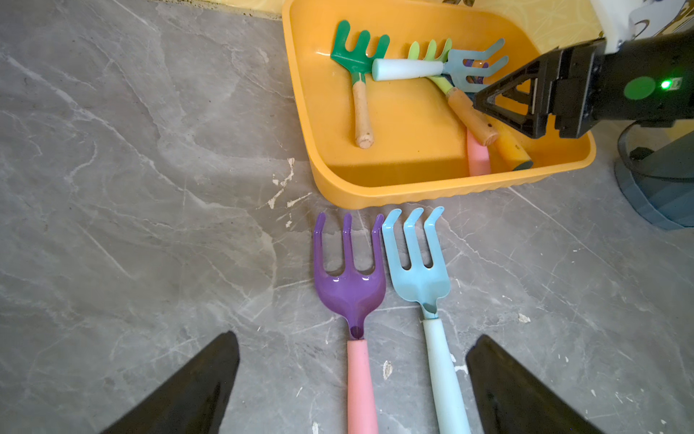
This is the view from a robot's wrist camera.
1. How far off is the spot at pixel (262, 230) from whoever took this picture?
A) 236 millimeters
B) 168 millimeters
A
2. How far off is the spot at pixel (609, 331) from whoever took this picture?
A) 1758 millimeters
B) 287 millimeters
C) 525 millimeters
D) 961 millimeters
B
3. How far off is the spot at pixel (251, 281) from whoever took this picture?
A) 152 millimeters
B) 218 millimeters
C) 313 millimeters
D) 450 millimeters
B
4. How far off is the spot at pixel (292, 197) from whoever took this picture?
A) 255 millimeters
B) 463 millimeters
A
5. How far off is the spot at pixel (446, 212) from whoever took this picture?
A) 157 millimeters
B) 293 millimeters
B
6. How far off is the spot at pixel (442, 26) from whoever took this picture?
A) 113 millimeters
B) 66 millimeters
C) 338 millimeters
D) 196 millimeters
C
